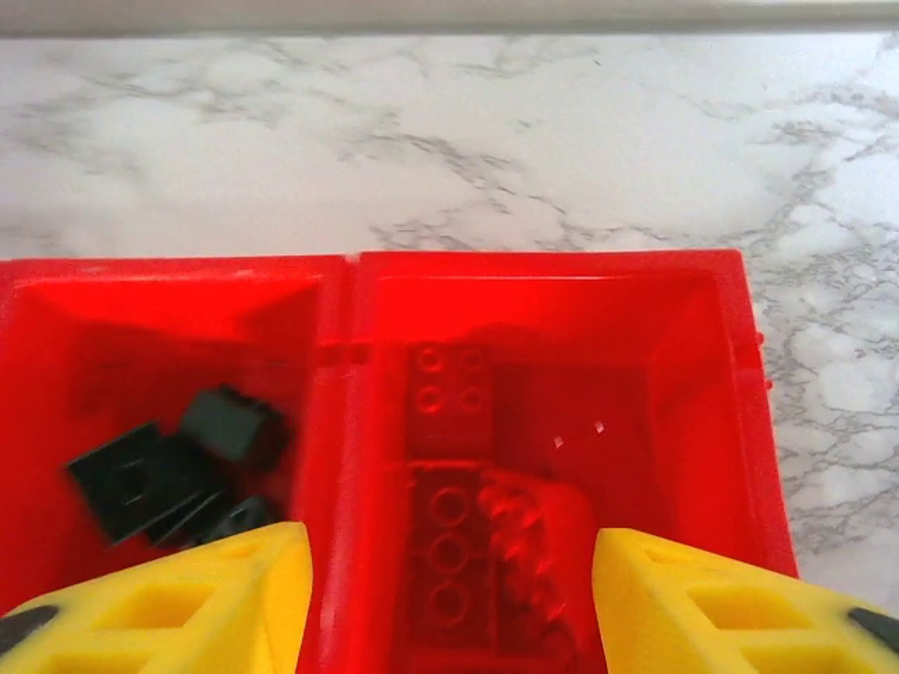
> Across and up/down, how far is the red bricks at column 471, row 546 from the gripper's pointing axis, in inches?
Right: 0.3 inches, down: 3.0 inches.
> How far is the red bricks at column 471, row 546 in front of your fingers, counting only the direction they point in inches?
Around 3.1 inches.
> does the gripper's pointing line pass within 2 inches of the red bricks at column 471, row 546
Nope.
